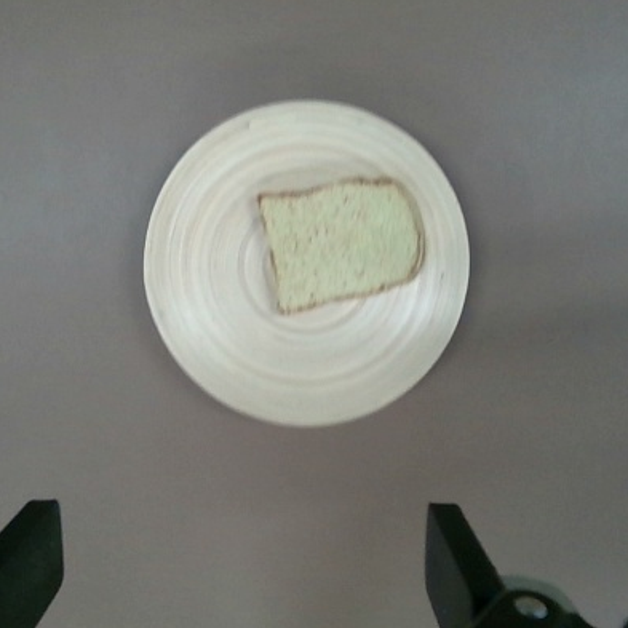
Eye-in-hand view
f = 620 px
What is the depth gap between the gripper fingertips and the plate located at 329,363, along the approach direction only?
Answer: About 17.2 inches.
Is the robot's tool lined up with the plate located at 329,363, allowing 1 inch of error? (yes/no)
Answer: No.
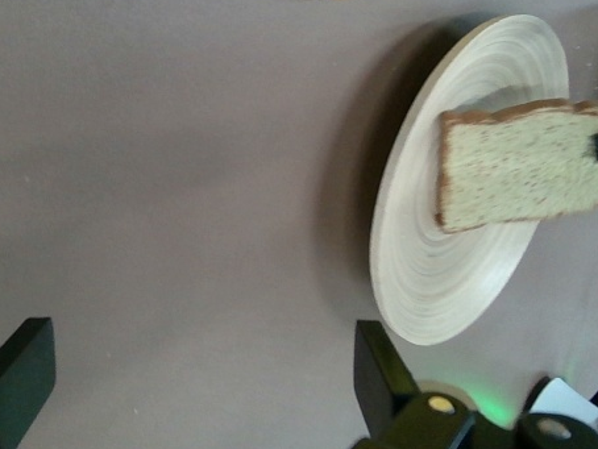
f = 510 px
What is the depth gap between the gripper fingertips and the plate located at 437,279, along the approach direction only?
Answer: About 12.1 inches.
